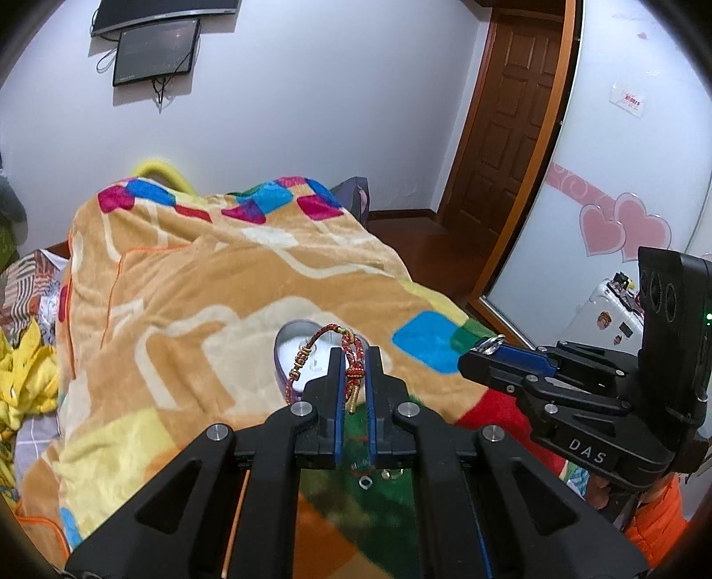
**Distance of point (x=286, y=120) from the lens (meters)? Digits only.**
1.219

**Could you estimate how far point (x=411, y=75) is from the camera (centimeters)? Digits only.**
135.7

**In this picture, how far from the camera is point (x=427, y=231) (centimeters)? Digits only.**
207.6

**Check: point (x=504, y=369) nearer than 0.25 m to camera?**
yes

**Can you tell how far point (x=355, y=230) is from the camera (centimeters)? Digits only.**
72.5

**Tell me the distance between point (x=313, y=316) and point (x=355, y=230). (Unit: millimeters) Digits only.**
427

